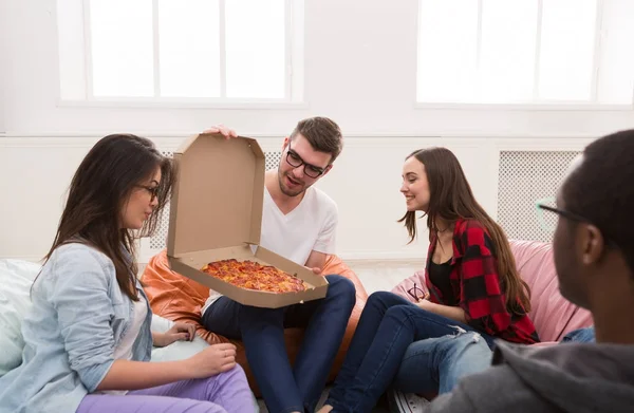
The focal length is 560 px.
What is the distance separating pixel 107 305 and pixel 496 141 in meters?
3.41

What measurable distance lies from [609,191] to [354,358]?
1.33m

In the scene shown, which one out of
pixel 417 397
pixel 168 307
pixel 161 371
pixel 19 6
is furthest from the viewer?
pixel 19 6

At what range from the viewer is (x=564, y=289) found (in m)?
0.75

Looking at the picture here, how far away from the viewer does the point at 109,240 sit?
4.49ft

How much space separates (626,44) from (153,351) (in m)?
4.37

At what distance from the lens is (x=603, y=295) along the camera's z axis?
0.69m

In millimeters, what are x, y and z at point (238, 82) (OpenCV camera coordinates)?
(-608, -955, 4348)

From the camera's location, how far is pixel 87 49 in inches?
162

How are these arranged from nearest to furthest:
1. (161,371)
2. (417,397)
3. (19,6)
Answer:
1. (161,371)
2. (417,397)
3. (19,6)

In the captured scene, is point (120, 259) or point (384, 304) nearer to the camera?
point (120, 259)

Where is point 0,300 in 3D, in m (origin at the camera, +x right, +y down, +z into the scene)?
(-1.01, 0.30, 1.80)

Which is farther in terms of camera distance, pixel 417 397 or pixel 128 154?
pixel 417 397

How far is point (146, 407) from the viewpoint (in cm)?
127

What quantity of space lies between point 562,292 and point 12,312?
160cm

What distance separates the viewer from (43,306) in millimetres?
1283

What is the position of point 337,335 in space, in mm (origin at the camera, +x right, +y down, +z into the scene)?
(67, 420, 1833)

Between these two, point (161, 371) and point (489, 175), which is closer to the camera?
point (161, 371)

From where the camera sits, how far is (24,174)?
377 cm

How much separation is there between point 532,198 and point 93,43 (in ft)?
11.4

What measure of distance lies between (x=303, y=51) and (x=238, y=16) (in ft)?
1.99

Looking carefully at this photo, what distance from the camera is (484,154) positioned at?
162 inches

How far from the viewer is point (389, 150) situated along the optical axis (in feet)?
13.2
